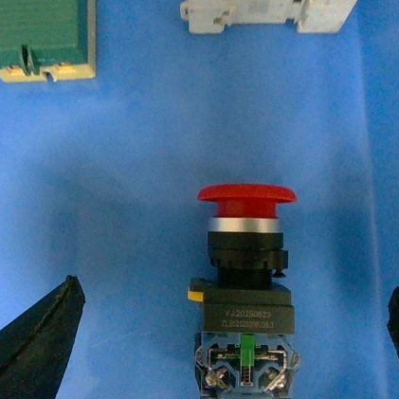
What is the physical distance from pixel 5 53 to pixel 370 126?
0.523 ft

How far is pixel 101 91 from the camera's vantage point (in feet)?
0.591

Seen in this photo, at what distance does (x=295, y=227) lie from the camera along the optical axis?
0.555ft

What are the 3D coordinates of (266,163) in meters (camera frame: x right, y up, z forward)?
(0.031, 0.016, 0.173)

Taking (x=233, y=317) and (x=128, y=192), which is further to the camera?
(x=128, y=192)

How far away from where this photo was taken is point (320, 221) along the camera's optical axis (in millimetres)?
169

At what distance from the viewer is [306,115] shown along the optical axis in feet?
0.585

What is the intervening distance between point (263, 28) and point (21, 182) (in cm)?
13.6

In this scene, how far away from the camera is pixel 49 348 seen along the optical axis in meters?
0.081

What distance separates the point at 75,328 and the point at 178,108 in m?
0.114

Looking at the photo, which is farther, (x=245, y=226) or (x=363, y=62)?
(x=363, y=62)

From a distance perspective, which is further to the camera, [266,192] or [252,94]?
[252,94]

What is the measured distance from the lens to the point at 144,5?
185 mm

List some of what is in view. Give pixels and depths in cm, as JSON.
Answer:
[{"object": "green-and-cream switch block", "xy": [34, 23], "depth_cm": 15.2}, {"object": "tray", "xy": [129, 206], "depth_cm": 17.0}, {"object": "button", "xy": [245, 303], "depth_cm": 12.8}]

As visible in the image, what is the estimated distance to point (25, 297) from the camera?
164 millimetres

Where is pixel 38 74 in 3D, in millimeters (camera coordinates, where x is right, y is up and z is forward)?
(-71, 55, 166)

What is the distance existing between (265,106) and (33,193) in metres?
0.115

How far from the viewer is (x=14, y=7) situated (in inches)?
6.04
